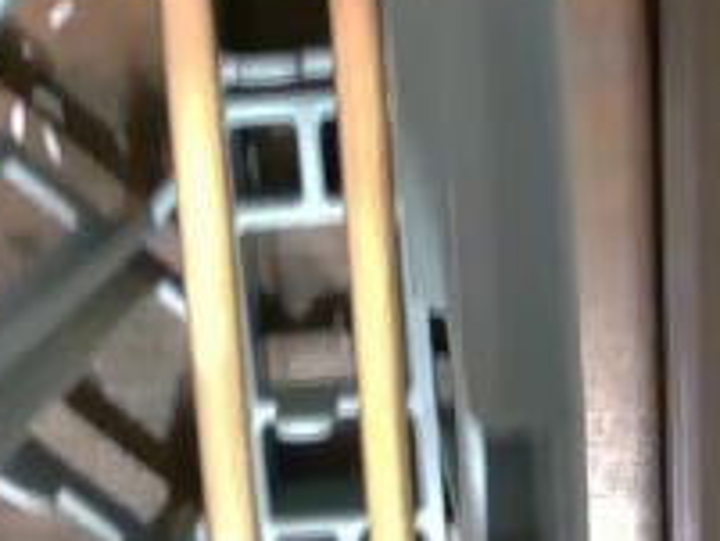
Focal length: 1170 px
What's the camera's distance to point column 664, row 535? [meters] Answer: 0.198
From this vantage point, how far off is point column 120, row 539? [meters] Answer: 0.193
Is point column 496, row 410 less than 0.2 meters from the camera? Answer yes or no. Answer: yes
I want to know how far point column 632, row 360 is from the camera. [meters] Answer: 0.190
Work out how far point column 639, row 34 is from point column 123, row 166. [meters] Answer: 0.082
From where this photo was taken, how far away is point column 349, row 503? [meters] Answer: 0.184
distance from camera to point column 639, row 34? [meters] Answer: 0.178
Is point column 123, row 166 less than 0.08 meters away from where the picture was taken? Answer yes or no. Answer: no
